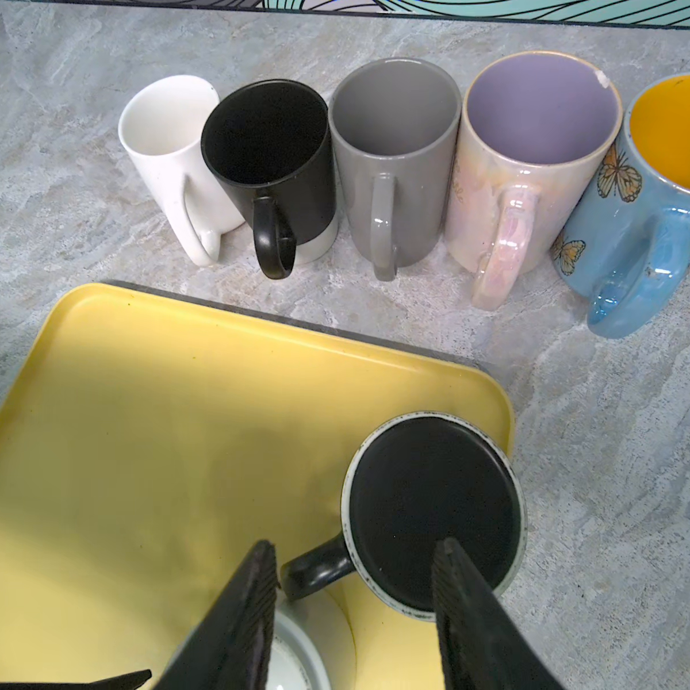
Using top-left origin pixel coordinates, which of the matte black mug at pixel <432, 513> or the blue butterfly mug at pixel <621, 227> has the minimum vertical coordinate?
the blue butterfly mug
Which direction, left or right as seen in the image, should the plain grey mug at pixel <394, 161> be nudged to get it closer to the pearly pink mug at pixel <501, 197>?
right
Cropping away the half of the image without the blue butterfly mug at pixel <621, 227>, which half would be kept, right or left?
right
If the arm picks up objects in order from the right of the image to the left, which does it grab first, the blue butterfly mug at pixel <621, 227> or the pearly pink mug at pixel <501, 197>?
the blue butterfly mug
